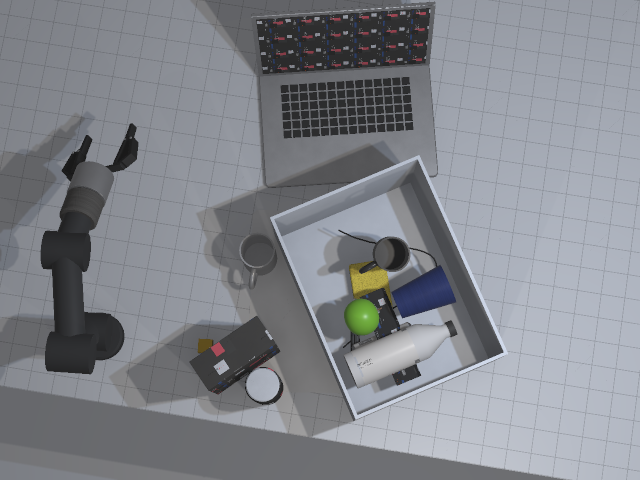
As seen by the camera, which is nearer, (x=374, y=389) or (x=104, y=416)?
(x=374, y=389)

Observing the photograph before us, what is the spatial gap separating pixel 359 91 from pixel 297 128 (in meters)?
0.148

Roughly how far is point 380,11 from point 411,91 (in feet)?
0.764

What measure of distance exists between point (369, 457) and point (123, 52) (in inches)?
46.83

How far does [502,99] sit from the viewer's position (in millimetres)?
2611

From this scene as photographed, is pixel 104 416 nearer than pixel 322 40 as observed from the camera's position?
No

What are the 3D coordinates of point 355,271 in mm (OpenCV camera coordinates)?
(70, 62, 2524)

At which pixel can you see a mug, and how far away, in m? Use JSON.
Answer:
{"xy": [257, 256], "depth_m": 2.560}

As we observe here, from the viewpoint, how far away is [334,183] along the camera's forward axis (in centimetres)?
258.1

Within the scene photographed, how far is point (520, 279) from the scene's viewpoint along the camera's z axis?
8.378ft

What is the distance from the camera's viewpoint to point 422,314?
2540mm

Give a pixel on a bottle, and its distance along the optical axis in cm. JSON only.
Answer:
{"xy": [396, 352], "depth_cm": 236.4}

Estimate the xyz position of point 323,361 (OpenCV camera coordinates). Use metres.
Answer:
(0.007, 0.240, 2.530)

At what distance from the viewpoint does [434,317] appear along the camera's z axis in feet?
8.331

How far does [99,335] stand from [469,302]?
2.318 feet

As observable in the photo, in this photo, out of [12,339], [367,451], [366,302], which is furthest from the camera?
[367,451]

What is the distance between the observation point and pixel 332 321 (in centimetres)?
254.0

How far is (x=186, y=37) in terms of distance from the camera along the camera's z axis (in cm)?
263.7

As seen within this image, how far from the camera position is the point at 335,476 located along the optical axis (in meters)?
3.159
